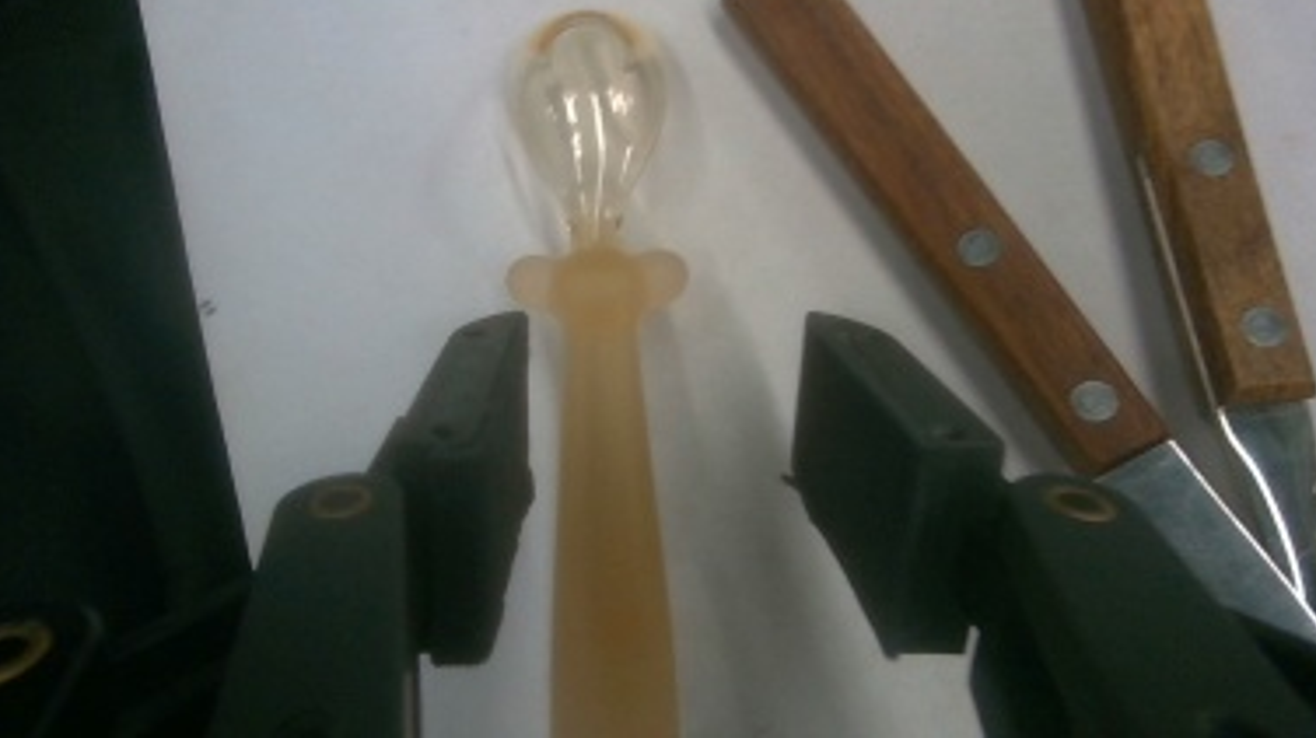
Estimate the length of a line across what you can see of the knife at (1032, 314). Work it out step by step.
Physical size ≈ 1.3 cm
Opposite edges: (991, 346), (1063, 291)
Apparent size = √((1063 − 991)² + (346 − 291)²) = 91 px
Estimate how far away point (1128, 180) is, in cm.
12.8
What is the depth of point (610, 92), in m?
0.14
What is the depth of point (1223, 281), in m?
0.11
